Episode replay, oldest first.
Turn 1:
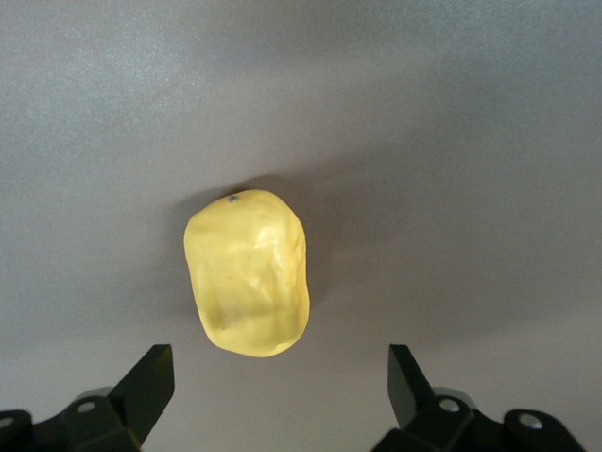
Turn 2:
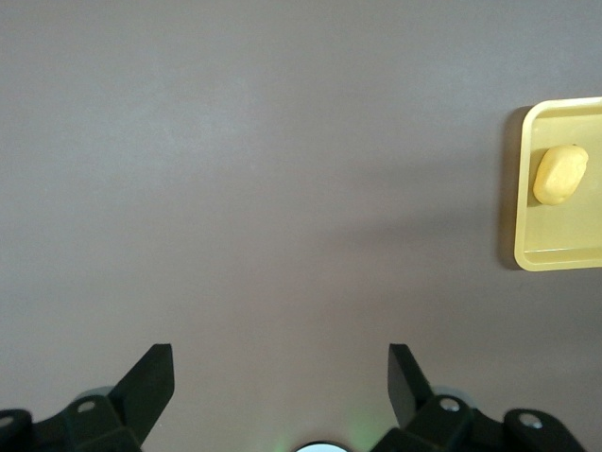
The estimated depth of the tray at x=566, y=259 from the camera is 22.6 inches.
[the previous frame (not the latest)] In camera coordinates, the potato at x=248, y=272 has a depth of 6.3 inches.
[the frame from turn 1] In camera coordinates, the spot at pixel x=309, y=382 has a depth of 9.5 inches.
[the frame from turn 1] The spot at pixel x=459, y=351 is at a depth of 9.4 inches.
